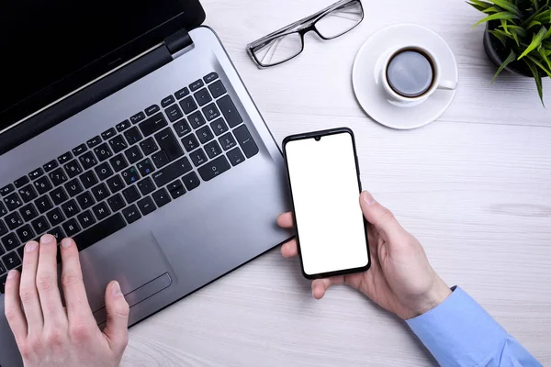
distance from camera to the saucer ... 32.6 inches
3D dist pixel (24,99) to the smartphone located at (327,203) ... 13.8 inches
more distant of the white mug / pixel (9,5) ... the white mug
measured depth of the smartphone ... 31.7 inches
camera depth of the glasses lens located at (278,50) ... 33.1 inches
Euclidean distance the white mug located at (414,72) to the glasses lens located at (278,50) ... 6.3 inches
